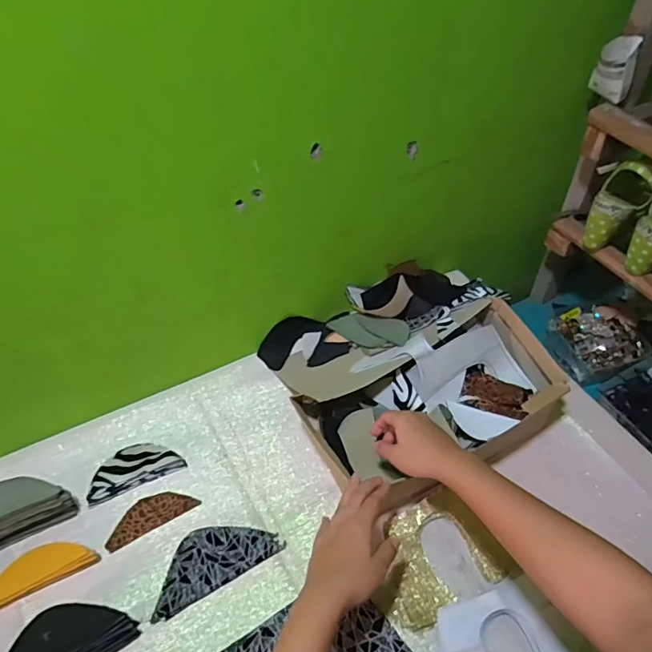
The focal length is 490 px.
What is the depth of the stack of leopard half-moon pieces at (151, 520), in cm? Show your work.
Edge pixels: (106, 549), (198, 499)
True size ~ 13.1 cm
Size in the image = sqrt((198 - 106)**2 + (549 - 499)**2) = 105 px
Distance = focal length * true size / size in the image = 490 * 13.1 / 105 = 61.1 cm
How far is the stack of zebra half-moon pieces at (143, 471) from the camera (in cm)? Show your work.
Edge pixels: (86, 500), (184, 458)
True size ~ 13.9 cm
Size in the image = sqrt((184 - 86)**2 + (500 - 458)**2) = 107 px
Distance = focal length * true size / size in the image = 490 * 13.9 / 107 = 63.7 cm
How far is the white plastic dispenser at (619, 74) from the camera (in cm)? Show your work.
Edge pixels: (635, 34), (610, 102)
True size ~ 10.9 cm
Size in the image = sqrt((635 - 610)**2 + (102 - 34)**2) = 72 px
Distance = focal length * true size / size in the image = 490 * 10.9 / 72 = 74.2 cm
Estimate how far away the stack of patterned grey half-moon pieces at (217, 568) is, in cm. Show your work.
Edge pixels: (150, 621), (282, 541)
True size ~ 18.3 cm
Size in the image = sqrt((282 - 150)**2 + (621 - 541)**2) = 154 px
Distance = focal length * true size / size in the image = 490 * 18.3 / 154 = 58.2 cm
